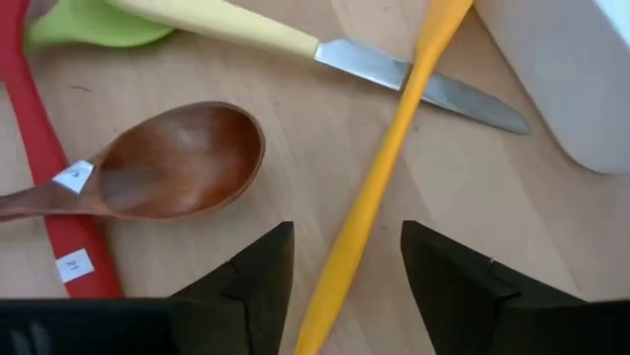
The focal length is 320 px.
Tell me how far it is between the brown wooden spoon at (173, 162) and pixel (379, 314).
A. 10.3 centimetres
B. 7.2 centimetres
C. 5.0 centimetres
A
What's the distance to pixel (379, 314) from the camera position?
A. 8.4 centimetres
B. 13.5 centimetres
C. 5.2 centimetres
B
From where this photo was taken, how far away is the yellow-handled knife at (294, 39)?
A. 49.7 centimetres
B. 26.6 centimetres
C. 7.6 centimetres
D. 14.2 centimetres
D
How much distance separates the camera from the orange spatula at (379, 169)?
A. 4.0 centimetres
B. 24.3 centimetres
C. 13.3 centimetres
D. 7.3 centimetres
C
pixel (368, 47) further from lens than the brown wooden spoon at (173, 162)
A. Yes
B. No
A
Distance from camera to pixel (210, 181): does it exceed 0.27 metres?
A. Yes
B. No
B
